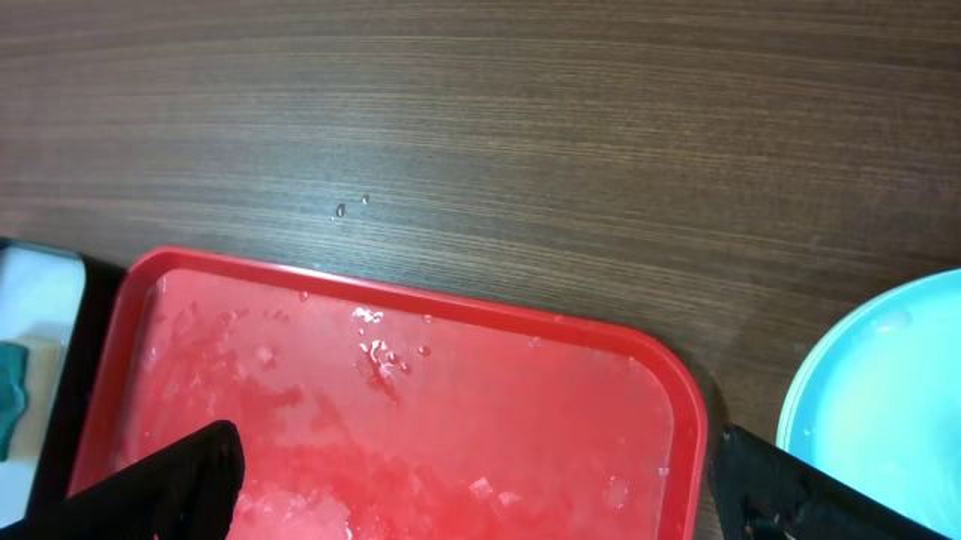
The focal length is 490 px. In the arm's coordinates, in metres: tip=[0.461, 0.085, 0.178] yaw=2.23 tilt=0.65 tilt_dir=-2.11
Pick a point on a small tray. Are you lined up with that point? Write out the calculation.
Small tray: at (448, 417)
Going straight down, the gripper lands at: (565, 385)
Offset right in the image ≈ -0.069 m
Offset up in the image ≈ -0.022 m
Image right, in the arm's axes = (cos(yaw), sin(yaw)) = (cos(2.23), sin(2.23)) = (-0.612, 0.790)
Image up, in the arm's axes = (-sin(yaw), cos(yaw)) = (-0.790, -0.612)
Move = offset right × image right + offset up × image up = -0.069 × (-0.612, 0.790) + (-0.022) × (-0.790, -0.612) = (0.060, -0.041) m
Goal = tip + move = (0.461, 0.085) + (0.060, -0.041) = (0.521, 0.044) m
Distance to move = √(0.060² + (-0.041)²) = 0.073 m
Lined up (within 0.02 m)? 0.073 ≥ 0.02, so no
